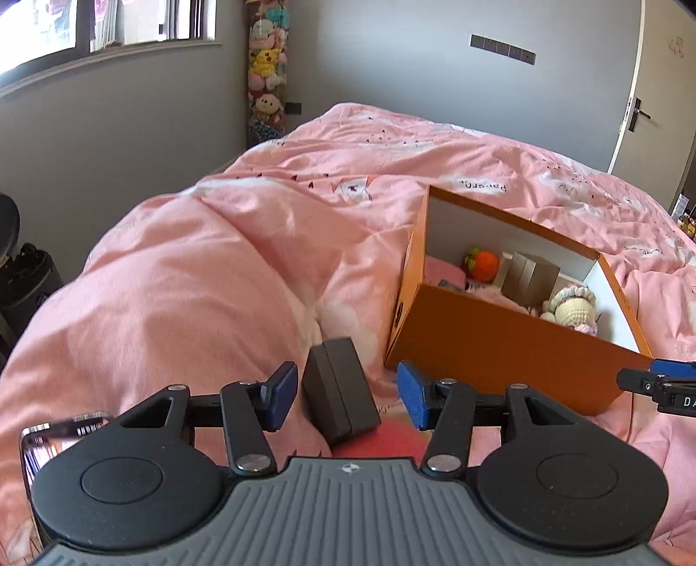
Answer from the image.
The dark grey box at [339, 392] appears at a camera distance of 23 cm.
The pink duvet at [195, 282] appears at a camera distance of 21 cm.
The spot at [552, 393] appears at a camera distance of 29 cm.
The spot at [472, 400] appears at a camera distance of 9 cm.
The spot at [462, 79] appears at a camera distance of 167 cm.
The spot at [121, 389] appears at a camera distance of 14 cm.
